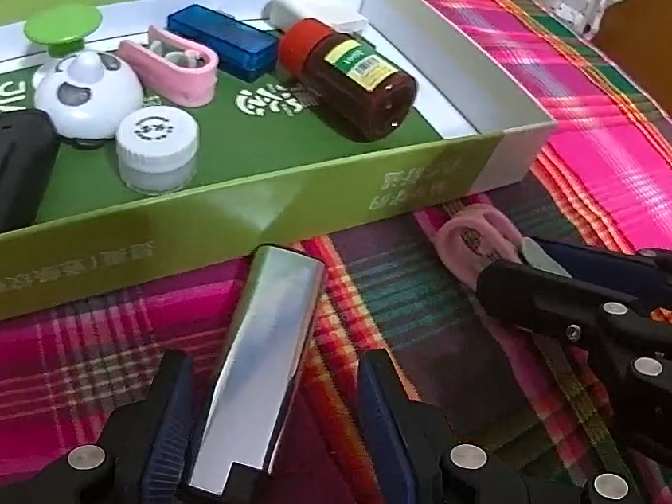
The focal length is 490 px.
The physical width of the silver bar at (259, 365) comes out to 2.0 centimeters.
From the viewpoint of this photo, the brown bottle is 17.4 centimeters away.
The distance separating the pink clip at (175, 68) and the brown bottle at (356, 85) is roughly 6.9 centimeters.
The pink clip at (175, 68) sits 17.9 centimeters from the camera.
